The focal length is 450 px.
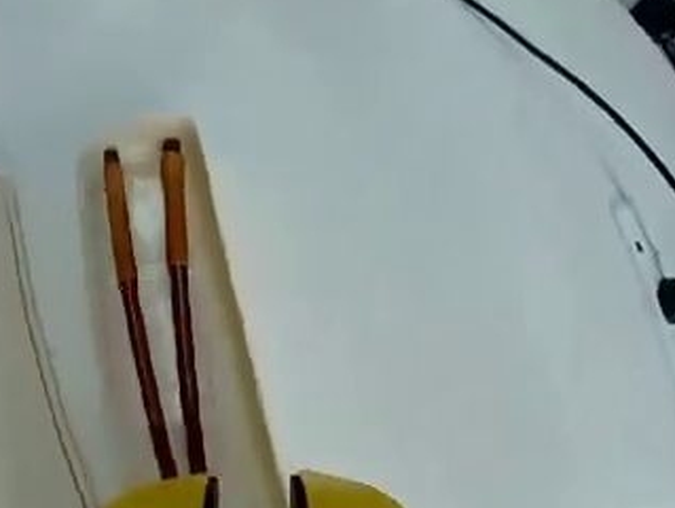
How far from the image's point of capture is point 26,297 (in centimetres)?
14.5

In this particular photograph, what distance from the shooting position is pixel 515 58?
34.7 cm

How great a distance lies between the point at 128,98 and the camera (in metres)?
0.199

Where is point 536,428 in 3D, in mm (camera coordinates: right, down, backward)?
(107, 86, -203)

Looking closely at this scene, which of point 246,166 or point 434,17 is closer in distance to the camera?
point 246,166

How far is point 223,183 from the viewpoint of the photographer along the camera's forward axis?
0.197 meters

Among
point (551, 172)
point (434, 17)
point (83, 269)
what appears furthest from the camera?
point (434, 17)

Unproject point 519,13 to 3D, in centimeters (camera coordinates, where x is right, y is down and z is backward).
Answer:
(20.8, -25.5, -40.6)

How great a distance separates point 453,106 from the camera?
0.278 meters

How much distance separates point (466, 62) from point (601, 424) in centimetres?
26.4

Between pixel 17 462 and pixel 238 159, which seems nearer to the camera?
pixel 17 462

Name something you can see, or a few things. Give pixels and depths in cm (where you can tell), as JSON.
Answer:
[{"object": "white table", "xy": [436, 271], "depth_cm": 21.7}, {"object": "black cable", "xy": [538, 58]}]

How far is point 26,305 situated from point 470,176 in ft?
0.781

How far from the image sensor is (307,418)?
0.549ft

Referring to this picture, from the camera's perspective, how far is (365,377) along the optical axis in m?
0.182

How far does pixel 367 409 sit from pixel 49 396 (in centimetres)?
12.6

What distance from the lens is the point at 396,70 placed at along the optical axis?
0.274 metres

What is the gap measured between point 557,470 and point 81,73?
330 millimetres
